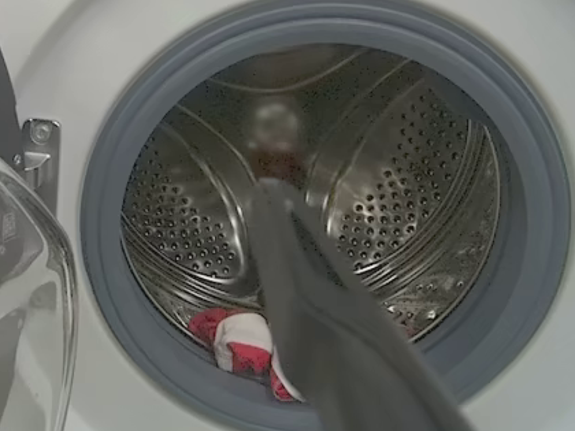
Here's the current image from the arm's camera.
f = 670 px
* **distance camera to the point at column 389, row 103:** 73.0 cm
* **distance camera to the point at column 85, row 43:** 40.7 cm
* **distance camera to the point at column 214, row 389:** 52.9 cm
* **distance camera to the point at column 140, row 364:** 50.6 cm
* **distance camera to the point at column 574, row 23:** 43.7 cm
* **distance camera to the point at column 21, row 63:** 39.2 cm
